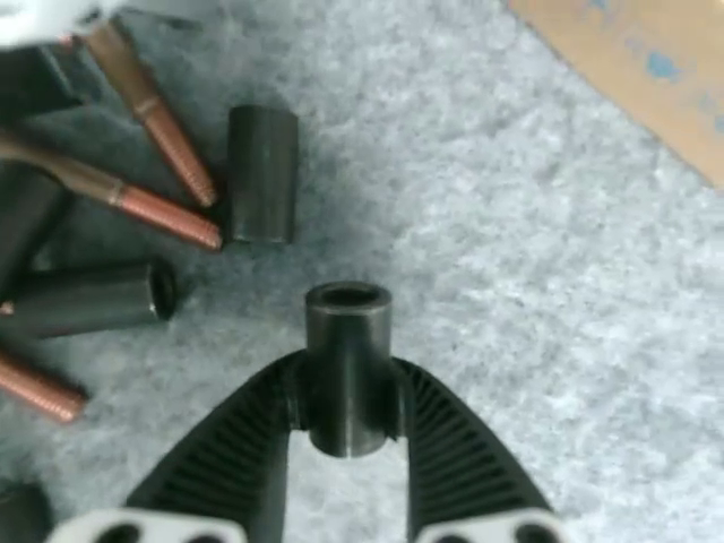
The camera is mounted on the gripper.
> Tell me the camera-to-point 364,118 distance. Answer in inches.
5.5 inches
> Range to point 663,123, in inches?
5.4 inches
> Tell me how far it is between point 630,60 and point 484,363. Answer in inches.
3.4 inches
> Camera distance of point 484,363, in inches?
5.6 inches
